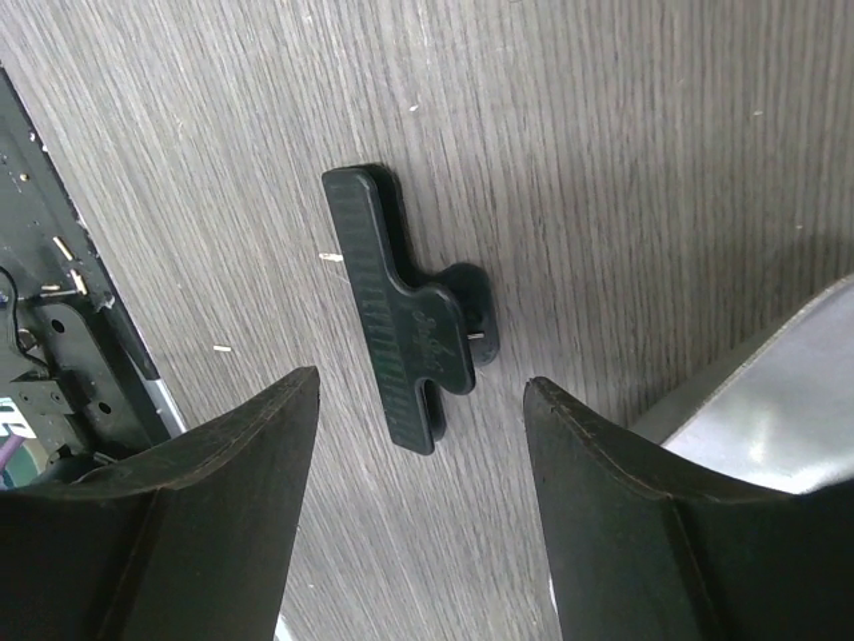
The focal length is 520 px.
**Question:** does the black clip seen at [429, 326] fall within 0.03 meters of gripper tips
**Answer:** yes

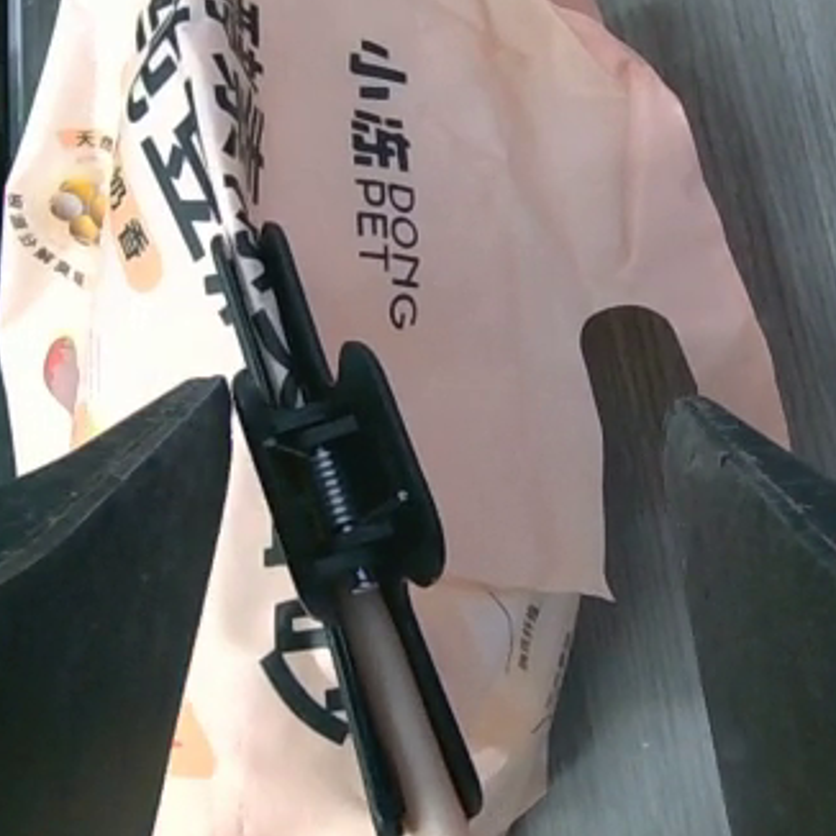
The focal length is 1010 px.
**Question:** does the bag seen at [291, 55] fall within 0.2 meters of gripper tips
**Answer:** yes

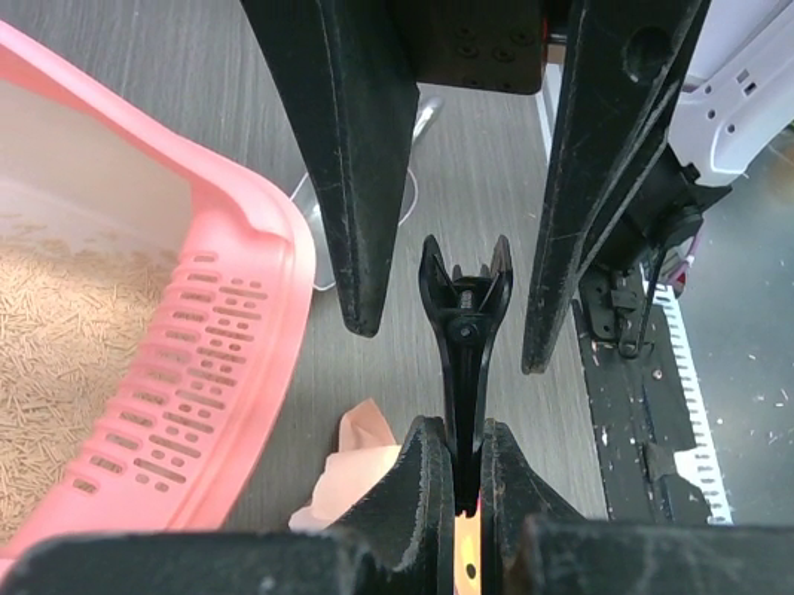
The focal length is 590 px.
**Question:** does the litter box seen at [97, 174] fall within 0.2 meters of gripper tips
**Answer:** no

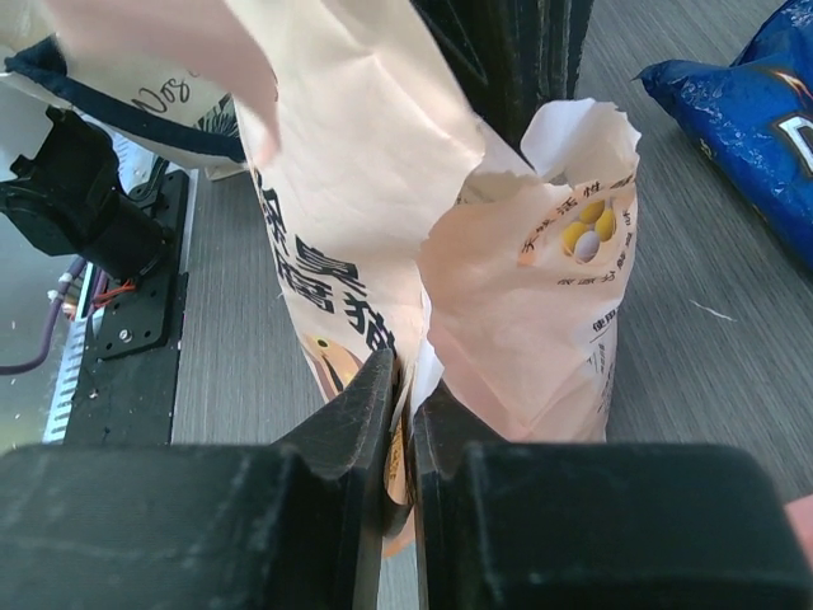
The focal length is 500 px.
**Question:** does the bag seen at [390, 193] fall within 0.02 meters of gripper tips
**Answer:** no

